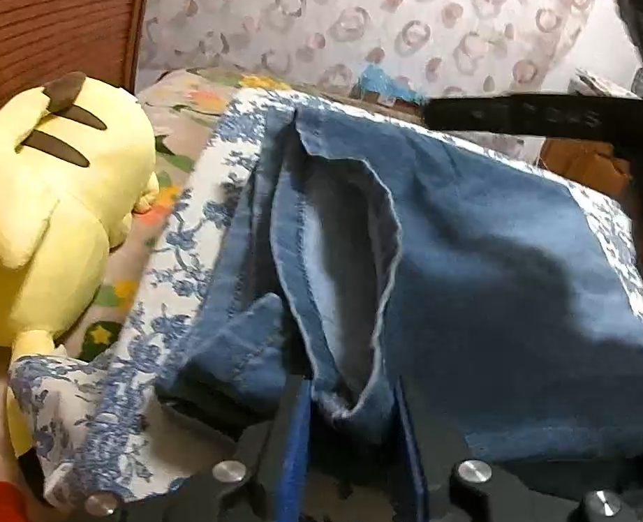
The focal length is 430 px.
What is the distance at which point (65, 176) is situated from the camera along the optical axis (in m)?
0.421

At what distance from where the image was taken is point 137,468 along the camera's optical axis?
0.429 ft

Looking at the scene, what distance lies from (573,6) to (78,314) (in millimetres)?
2496

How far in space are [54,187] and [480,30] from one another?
212.7 centimetres

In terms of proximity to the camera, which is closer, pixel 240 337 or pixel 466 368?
pixel 240 337

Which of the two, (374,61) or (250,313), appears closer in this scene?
(250,313)

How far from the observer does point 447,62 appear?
1.979 meters

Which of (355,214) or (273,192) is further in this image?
(273,192)

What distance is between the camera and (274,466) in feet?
0.249

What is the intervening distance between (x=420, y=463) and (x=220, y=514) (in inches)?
1.60

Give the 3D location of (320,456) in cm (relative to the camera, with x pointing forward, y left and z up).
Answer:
(14.0, 0.1, -6.8)

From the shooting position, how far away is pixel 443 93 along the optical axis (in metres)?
2.077

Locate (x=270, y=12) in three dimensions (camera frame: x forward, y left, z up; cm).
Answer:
(182.2, 26.5, 120.5)

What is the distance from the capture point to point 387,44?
1.940 meters

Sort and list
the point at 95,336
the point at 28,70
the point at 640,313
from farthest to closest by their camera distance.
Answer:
the point at 28,70
the point at 95,336
the point at 640,313

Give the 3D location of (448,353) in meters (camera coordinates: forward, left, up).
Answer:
(0.177, -0.055, -0.040)

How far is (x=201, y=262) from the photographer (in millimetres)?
224

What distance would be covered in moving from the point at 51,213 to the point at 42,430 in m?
0.214

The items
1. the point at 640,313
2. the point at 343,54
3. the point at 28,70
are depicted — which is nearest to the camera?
the point at 640,313

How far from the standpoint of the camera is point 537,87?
197.9 cm

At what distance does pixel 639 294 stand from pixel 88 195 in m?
0.617

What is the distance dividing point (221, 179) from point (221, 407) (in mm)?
193

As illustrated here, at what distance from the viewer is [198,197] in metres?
0.269
